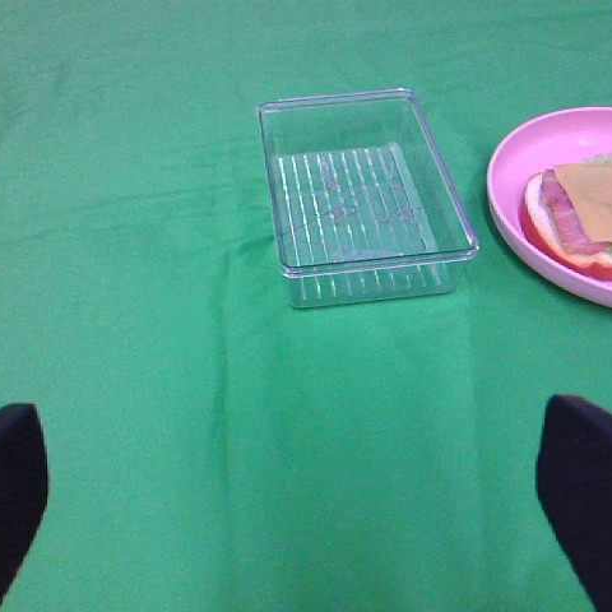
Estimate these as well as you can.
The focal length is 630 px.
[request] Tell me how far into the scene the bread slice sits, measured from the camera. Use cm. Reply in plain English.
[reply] About 43.9 cm.
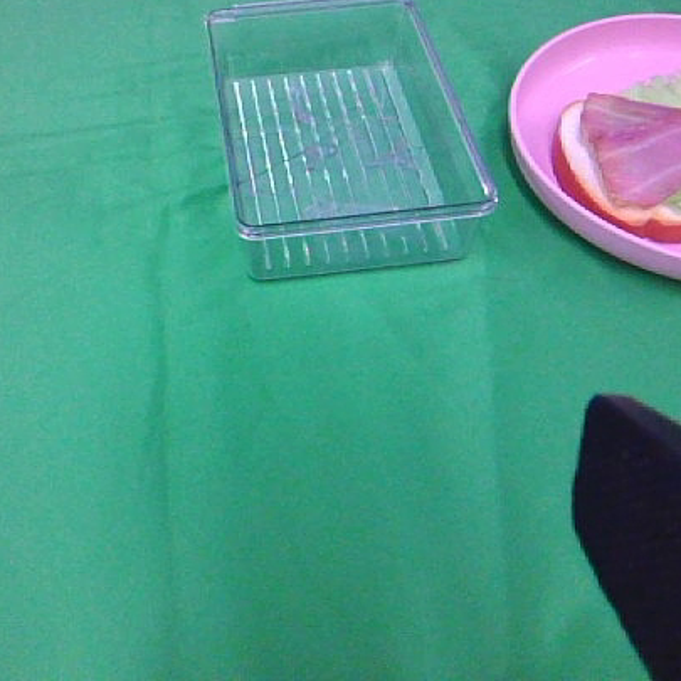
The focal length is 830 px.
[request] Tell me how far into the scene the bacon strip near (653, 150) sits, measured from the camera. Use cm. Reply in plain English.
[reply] About 46.1 cm.
